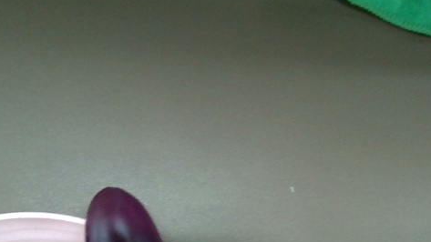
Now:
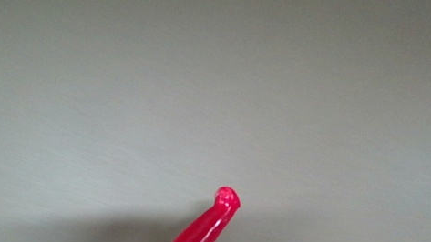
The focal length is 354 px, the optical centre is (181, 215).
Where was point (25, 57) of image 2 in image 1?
[393, 164]
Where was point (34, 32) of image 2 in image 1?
[398, 145]
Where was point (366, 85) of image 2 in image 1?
out of view
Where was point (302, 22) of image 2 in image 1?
out of view
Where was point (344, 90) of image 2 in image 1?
out of view
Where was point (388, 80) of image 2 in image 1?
out of view
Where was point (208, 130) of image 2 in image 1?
out of view
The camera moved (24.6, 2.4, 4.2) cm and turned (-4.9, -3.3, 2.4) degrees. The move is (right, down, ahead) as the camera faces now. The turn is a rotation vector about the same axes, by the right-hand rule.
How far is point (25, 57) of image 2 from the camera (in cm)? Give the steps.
Same point in image 1: (393, 164)
Lens distortion: small
Without the rotation = (393, 164) rotated by (4.9, 3.3, -2.4) degrees = (423, 120)
Shift in x = 423 − 25 = 398 px
Pixels from centre = 423 − 181 = 242 px
Depth = (focal length × move right − pixels from centre × move ahead) ÷ shift = (354 × 24.6 − 242 × 4.2) ÷ 398 = (8708.4 − 1016.4) ÷ 398 = 7692 ÷ 398 = 19.3 cm
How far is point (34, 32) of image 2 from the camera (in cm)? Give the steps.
Same point in image 1: (398, 145)
Lens distortion: small
Without the rotation = (398, 145) rotated by (4.9, 3.3, -2.4) degrees = (428, 99)
Shift in x = 428 − 34 = 394 px
Pixels from centre = 428 − 181 = 247 px
Depth = (focal length × move right − pixels from centre × move ahead) ÷ shift = (354 × 24.6 − 247 × 4.2) ÷ 394 = (8708.4 − 1037.4) ÷ 394 = 7671 ÷ 394 = 19.5 cm
